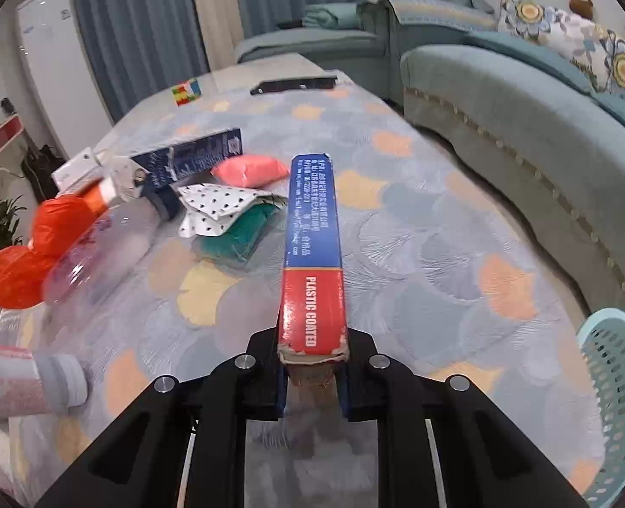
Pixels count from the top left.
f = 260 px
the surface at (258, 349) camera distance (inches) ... 3.4
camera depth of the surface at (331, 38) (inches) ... 35.7
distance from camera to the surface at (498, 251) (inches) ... 6.2
